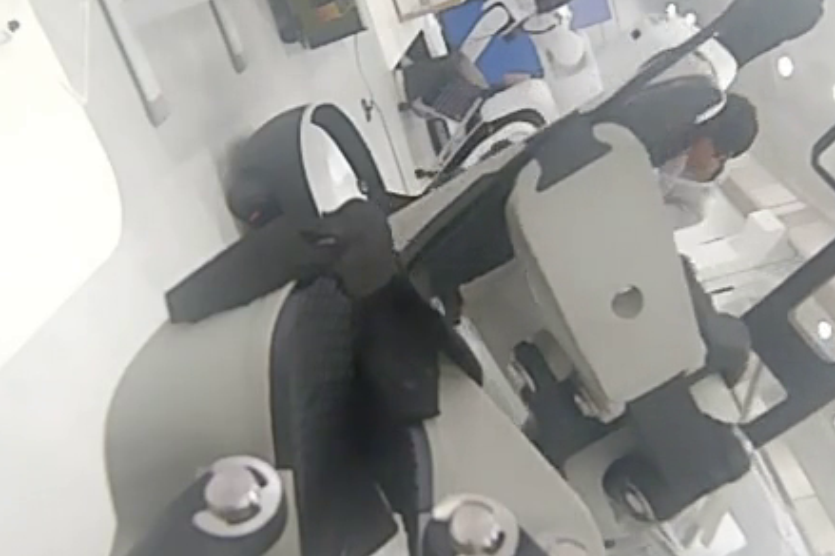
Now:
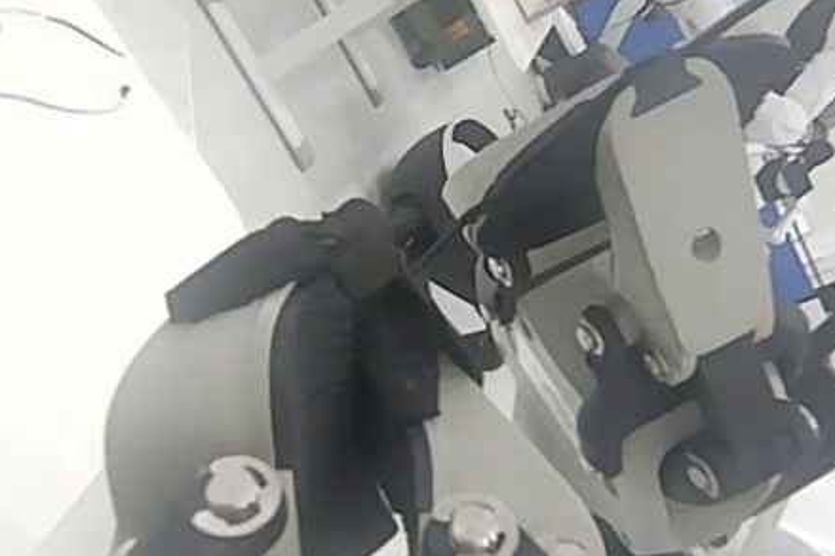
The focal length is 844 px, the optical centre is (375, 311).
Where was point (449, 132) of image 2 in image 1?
[309, 113]
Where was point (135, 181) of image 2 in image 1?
[15, 124]
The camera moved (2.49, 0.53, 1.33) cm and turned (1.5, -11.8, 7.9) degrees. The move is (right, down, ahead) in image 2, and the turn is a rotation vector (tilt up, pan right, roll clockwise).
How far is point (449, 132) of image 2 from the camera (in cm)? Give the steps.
Same point in image 1: (309, 113)
Lens distortion: small
Corrected for the turn = (309, 113) rotated by (-1.5, 11.8, -7.9) degrees = (458, 135)
Shift in x = 458 − 449 = 9 px, too small to triangulate
Estimated depth ≈ 233.3 cm
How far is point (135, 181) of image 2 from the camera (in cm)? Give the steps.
Same point in image 1: (15, 124)
Lens distortion: small
Corrected for the turn = (15, 124) rotated by (-1.5, 11.8, -7.9) degrees = (188, 194)
Shift in x = 188 − 135 = 53 px
Pixels from centre = 188 − 375 = -187 px
Depth = (focal length × move right − pixels from centre × move ahead) ÷ shift = (844 × 2.49 − (-187) × 1.33) ÷ 53 = (2101.56 − (-248.71)) ÷ 53 = 2350.27 ÷ 53 = 44.3 cm
